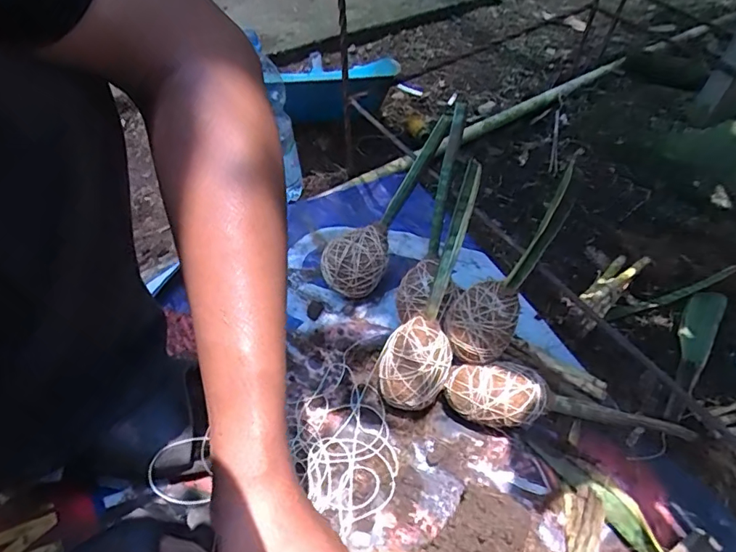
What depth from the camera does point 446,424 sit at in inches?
20.89

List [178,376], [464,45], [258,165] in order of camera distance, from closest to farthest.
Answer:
[258,165], [178,376], [464,45]

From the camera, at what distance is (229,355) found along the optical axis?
0.240 m

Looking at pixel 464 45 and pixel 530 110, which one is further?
pixel 464 45

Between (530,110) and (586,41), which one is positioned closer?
(530,110)

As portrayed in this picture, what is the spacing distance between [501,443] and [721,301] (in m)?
0.351

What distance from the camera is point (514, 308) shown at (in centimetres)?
49.3

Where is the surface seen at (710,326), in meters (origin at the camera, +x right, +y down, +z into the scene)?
(0.413, 0.061, 0.598)

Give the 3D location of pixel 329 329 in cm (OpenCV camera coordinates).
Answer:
(-4.6, 6.4, 59.5)

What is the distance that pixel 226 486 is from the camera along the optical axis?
0.235 metres

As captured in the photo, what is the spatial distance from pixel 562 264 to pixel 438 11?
0.814m

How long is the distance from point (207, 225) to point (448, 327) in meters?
0.325

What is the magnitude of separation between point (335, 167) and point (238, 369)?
22.08 inches

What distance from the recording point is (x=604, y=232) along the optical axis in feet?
2.373

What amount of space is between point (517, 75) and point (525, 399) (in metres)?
0.701

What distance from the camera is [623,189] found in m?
0.768

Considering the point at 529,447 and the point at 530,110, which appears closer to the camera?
the point at 529,447

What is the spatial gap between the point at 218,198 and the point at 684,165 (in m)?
0.765

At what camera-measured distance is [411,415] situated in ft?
1.739

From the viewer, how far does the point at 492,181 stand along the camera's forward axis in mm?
758

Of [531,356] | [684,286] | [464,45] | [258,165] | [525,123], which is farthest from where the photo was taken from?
[464,45]

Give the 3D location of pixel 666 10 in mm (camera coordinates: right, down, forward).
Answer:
(668, -593, 1112)

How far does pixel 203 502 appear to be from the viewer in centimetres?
45.1
